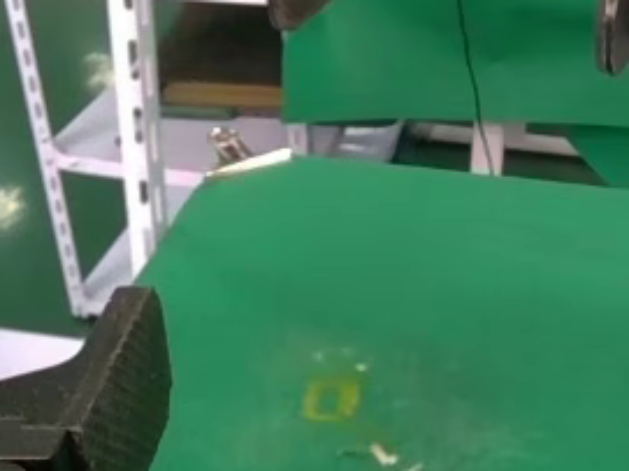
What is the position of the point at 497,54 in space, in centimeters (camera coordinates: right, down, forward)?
(26.5, -26.0, 143.5)

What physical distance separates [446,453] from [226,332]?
174 millimetres

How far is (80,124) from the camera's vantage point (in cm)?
201.9

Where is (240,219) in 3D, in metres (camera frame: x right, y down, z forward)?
(-0.055, -0.012, 0.782)

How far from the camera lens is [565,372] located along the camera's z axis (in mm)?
628

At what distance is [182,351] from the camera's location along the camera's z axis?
0.652m

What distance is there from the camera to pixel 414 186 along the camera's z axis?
824mm

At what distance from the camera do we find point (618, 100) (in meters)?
1.404

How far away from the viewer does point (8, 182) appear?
2400 mm

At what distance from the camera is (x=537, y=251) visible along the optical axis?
2.438 feet

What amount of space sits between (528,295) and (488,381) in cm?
9.8

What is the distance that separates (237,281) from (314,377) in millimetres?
115

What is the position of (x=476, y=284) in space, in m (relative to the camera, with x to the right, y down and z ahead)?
(0.116, 0.035, 0.709)

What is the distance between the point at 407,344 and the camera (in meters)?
0.654

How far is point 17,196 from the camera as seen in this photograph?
2352mm

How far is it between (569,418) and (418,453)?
0.097 m
